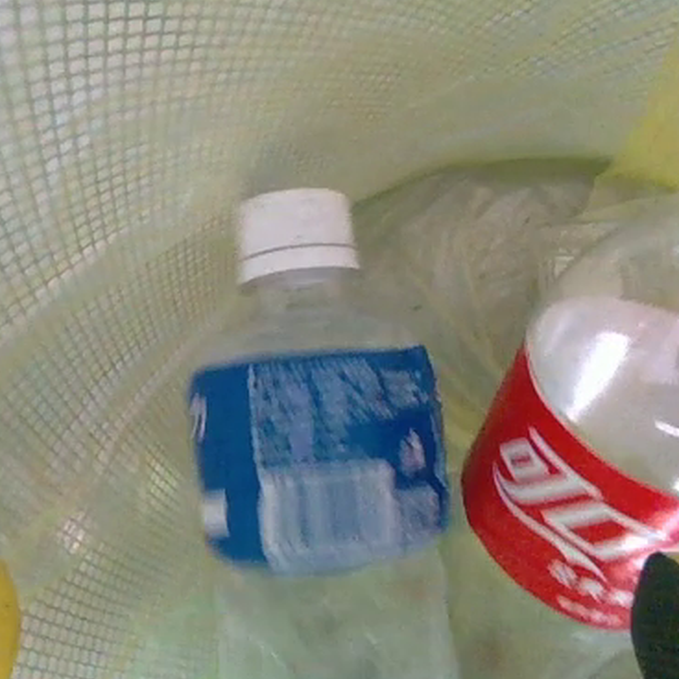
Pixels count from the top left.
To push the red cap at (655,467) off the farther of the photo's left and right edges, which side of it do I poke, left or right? Right
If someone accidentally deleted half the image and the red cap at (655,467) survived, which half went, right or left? Left
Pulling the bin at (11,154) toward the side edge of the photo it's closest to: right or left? Left
